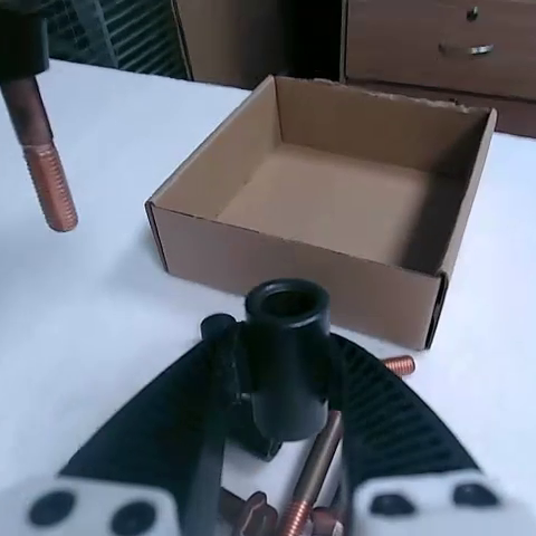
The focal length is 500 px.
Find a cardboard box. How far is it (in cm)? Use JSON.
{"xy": [333, 184], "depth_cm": 35.5}
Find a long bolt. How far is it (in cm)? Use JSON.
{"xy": [310, 480], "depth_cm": 19.9}
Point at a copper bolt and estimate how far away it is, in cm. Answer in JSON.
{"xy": [35, 114], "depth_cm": 14.2}
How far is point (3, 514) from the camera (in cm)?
7.3
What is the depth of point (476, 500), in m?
0.08
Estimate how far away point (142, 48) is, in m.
1.12
